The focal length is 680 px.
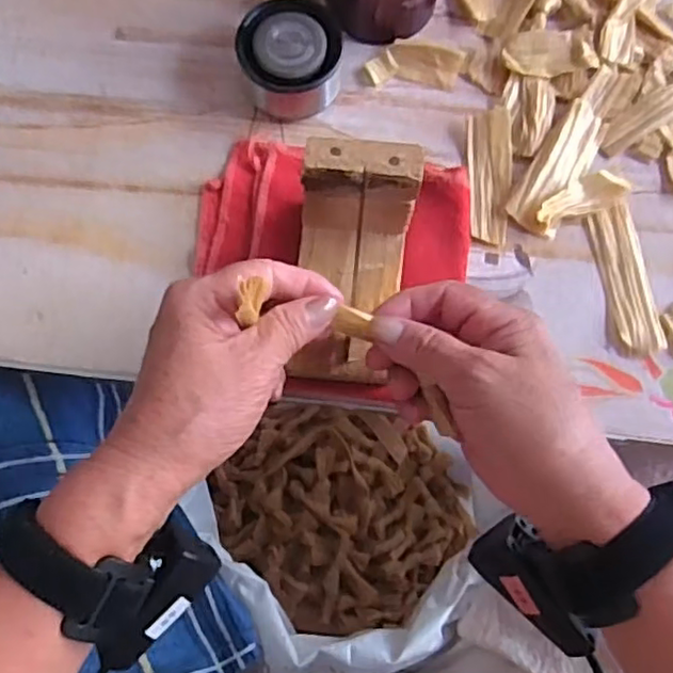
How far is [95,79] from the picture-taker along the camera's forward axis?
463mm

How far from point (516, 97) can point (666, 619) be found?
32.4 cm

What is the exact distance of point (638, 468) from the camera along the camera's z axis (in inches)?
17.09

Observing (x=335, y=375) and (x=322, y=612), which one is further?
(x=322, y=612)

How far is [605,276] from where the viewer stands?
0.42m

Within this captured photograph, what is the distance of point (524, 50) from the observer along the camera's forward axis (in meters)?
0.46

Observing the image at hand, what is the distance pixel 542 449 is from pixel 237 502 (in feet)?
1.56

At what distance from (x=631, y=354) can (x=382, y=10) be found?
26.9cm

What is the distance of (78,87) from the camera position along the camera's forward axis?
461mm

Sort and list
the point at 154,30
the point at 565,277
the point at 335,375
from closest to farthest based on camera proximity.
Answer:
the point at 335,375
the point at 565,277
the point at 154,30

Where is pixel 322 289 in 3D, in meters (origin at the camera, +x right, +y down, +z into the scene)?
(-0.007, -0.020, 0.329)

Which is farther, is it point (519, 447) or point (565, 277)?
point (565, 277)

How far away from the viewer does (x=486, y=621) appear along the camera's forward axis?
0.44 meters

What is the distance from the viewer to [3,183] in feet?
1.43

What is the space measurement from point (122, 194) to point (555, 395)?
295 mm

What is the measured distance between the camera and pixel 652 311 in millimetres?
417

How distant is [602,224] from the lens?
434 mm

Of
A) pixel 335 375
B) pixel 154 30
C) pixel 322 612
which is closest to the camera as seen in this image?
pixel 335 375

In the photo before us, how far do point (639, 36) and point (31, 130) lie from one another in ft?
1.32

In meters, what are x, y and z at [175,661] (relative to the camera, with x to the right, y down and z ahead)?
(-0.102, 0.206, 0.406)

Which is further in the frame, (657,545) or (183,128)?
(183,128)

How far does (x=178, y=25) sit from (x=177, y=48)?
0.062 ft

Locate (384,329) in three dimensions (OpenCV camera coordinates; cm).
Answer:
(2.2, -0.2, 32.3)
